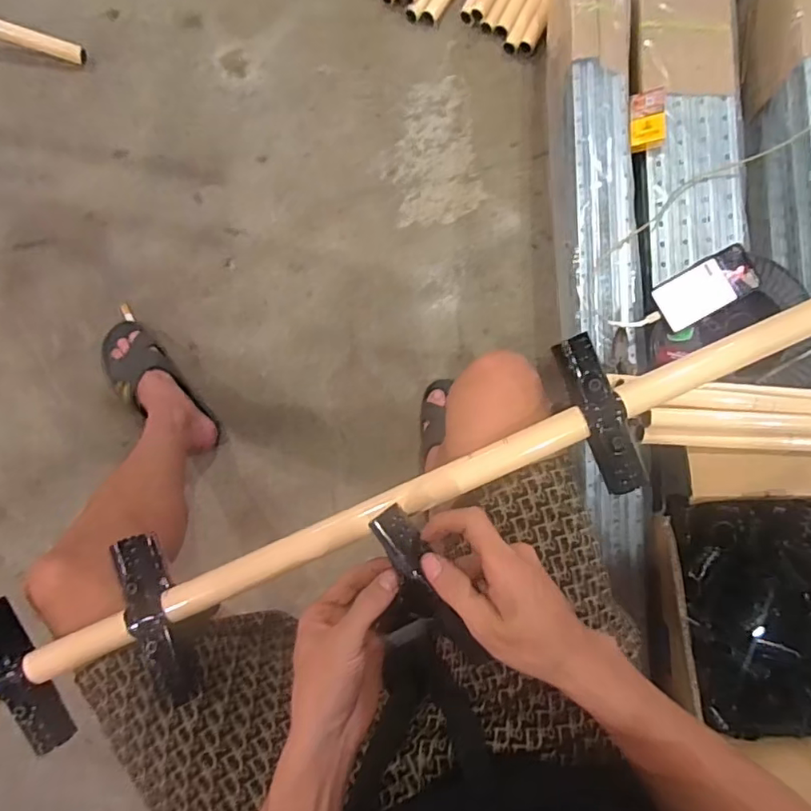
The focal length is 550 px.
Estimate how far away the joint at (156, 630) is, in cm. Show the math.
Opposite edges: (125, 538), (184, 704)
Physical size ~ 14.6 cm
Size in the image = sqrt((184 - 125)**2 + (704 - 538)**2) = 176 px
Depth = focal length * physical size / size in the image = 550 * 14.6 / 176 = 45.6 cm
